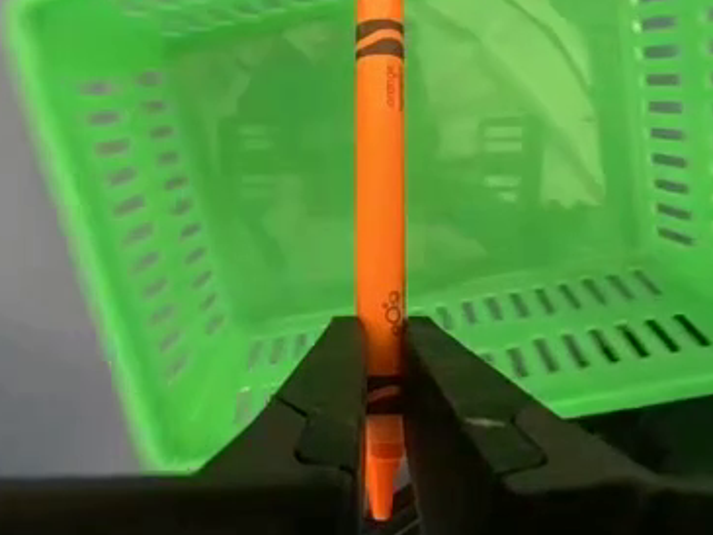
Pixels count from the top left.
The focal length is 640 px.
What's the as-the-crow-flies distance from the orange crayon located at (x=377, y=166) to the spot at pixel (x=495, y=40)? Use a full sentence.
Measured point to point, the orange crayon located at (x=377, y=166) and the spot at pixel (x=495, y=40) are 9.1 cm apart.
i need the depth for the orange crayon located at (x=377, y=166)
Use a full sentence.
Looking through the camera, the orange crayon located at (x=377, y=166) is about 10.0 cm away.
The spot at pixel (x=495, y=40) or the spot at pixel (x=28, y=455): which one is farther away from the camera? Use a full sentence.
Between the spot at pixel (x=495, y=40) and the spot at pixel (x=28, y=455), the greater distance from the camera belongs to the spot at pixel (x=28, y=455).
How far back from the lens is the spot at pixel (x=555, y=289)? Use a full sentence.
The z-distance from the camera to the spot at pixel (x=555, y=289) is 18.8 cm.
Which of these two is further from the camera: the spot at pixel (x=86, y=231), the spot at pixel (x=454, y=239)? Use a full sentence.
Out of the spot at pixel (x=86, y=231) and the spot at pixel (x=454, y=239), the one further from the camera is the spot at pixel (x=454, y=239).
